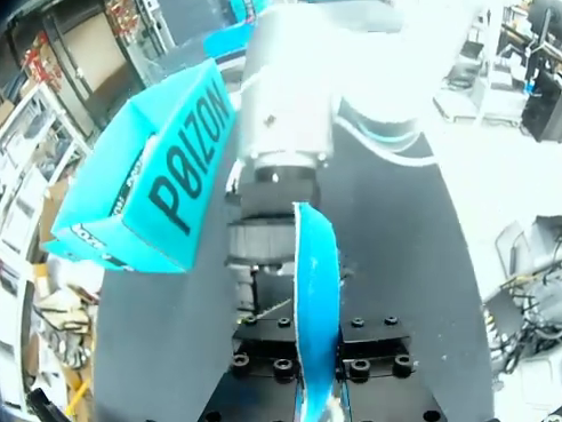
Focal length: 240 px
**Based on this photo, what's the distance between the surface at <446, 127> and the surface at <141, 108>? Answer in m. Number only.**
1.760

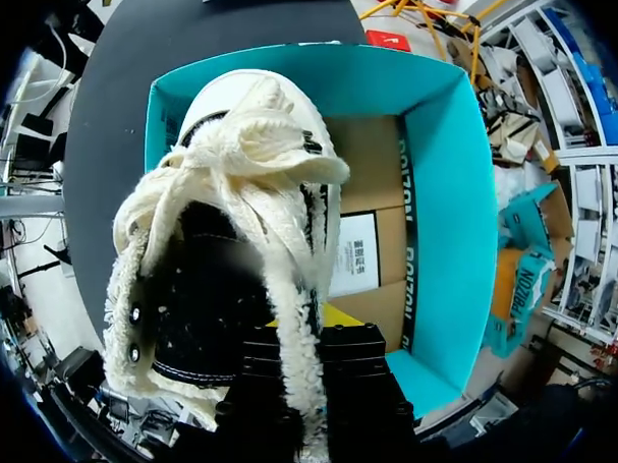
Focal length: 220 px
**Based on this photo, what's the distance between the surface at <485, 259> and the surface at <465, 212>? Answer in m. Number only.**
0.055

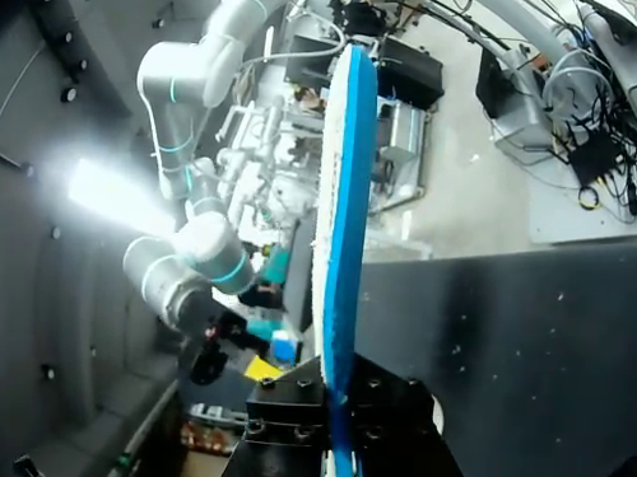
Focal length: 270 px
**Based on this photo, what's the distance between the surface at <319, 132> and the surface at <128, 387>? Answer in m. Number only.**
4.332

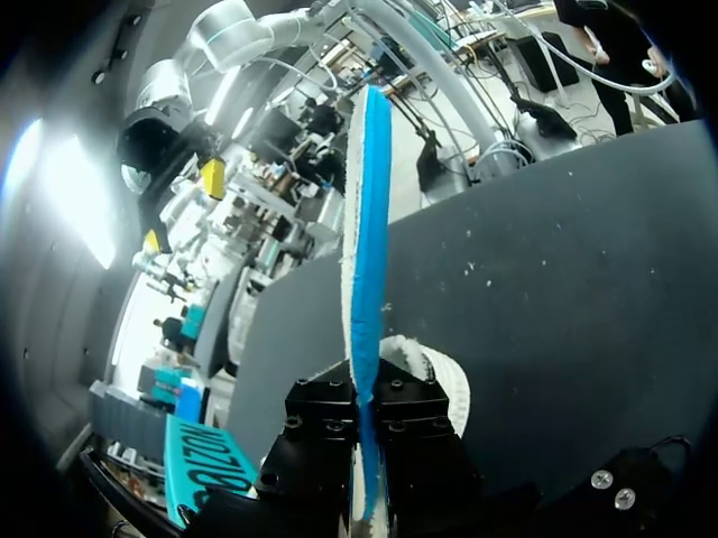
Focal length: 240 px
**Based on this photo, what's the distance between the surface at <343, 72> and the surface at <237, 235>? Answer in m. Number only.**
3.292

